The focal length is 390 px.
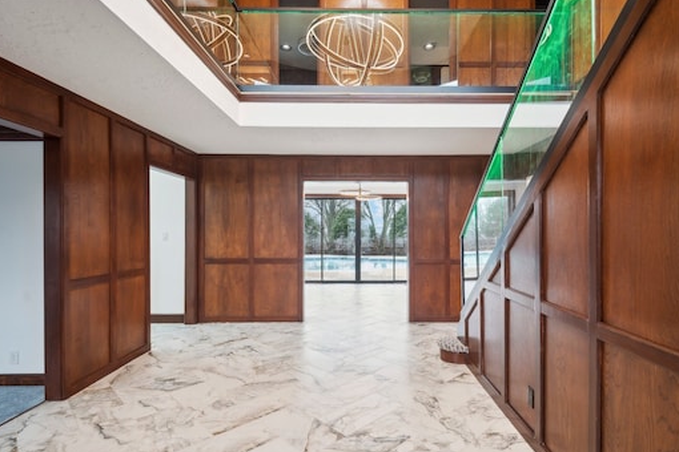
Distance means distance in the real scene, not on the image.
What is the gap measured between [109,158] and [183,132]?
40.2 inches

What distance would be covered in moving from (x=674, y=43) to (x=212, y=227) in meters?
5.91

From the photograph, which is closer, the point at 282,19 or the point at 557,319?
the point at 557,319

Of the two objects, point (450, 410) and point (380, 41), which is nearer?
point (450, 410)

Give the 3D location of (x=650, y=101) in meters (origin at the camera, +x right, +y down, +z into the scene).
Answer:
(1.13, -0.45, 1.35)

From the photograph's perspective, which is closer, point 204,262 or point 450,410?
point 450,410

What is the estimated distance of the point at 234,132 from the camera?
16.1 ft

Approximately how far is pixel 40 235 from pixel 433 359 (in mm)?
4061

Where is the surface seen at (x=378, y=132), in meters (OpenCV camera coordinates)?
(0.49, -1.15, 4.81)

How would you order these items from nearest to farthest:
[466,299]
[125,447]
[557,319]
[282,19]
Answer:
1. [557,319]
2. [125,447]
3. [466,299]
4. [282,19]

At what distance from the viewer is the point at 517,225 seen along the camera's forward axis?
2637 millimetres

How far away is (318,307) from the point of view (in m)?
7.36

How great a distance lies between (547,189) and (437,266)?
398 centimetres

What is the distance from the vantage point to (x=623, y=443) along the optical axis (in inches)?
58.8

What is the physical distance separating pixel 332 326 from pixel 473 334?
2.49 metres

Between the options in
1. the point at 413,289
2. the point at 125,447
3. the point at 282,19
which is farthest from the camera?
the point at 413,289

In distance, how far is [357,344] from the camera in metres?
4.84

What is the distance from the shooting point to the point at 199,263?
6.22 meters

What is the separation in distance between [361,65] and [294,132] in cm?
113

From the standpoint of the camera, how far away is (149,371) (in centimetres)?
412

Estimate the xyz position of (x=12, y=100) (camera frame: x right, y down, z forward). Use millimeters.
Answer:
(-2331, -899, 2991)

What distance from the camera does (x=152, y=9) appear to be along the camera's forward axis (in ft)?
8.62

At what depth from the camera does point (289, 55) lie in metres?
4.87
